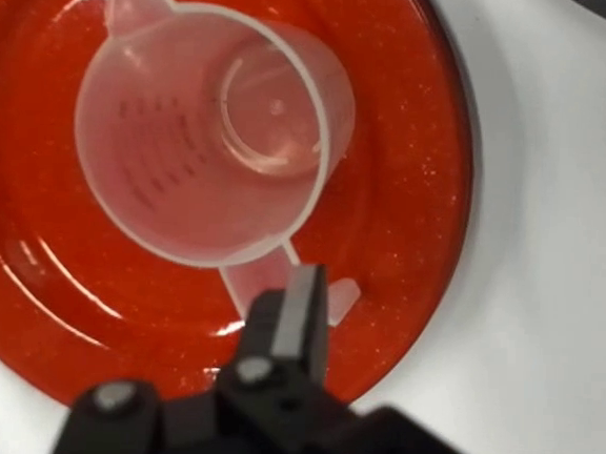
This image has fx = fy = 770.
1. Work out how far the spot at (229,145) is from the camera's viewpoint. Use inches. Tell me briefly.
The range from the camera to the spot at (229,145) is 12.7 inches.
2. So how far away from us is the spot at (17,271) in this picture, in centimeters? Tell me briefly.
Along the camera's viewing axis, the spot at (17,271) is 37.7 centimeters out.
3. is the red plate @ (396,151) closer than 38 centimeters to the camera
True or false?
True.
